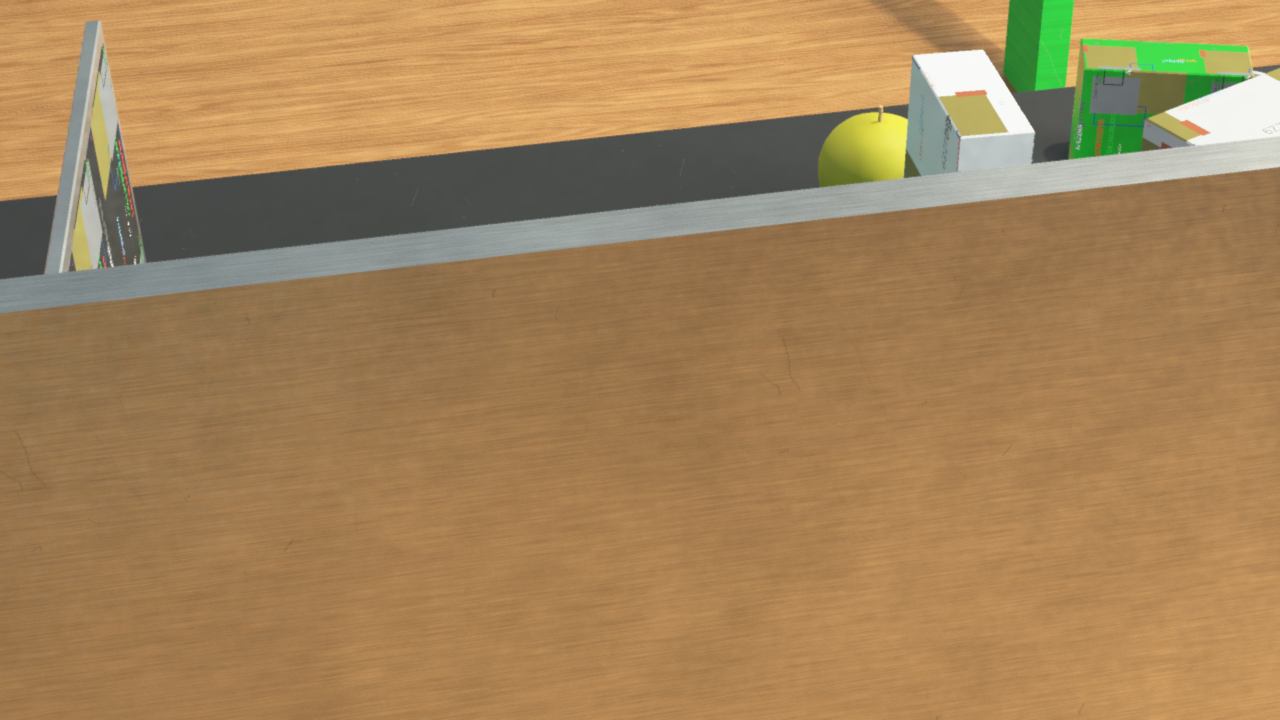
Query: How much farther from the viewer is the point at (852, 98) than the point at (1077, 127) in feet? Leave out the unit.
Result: 5.4
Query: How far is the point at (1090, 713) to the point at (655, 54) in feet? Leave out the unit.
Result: 7.7
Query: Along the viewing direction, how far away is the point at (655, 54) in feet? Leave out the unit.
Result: 11.4
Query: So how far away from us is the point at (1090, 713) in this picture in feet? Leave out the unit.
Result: 3.8
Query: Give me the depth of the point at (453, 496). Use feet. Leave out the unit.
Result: 3.4
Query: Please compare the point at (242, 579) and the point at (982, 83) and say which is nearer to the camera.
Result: point at (242, 579)
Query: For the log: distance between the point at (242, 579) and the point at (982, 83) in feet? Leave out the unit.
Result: 2.4
